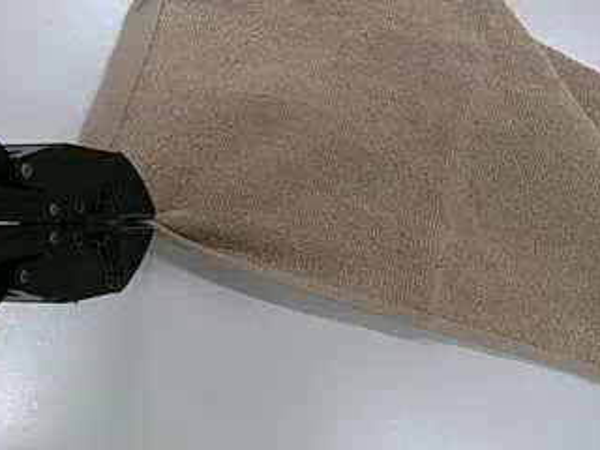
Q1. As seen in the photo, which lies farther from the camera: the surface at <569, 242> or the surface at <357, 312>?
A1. Comparing the surface at <357, 312> and the surface at <569, 242>, the more distant object is the surface at <569, 242>.

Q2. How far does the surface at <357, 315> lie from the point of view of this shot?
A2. The surface at <357, 315> sits 227 mm from the camera.

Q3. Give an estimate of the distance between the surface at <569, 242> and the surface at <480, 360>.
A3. Taking depth into account, the surface at <569, 242> and the surface at <480, 360> are 97 mm apart.

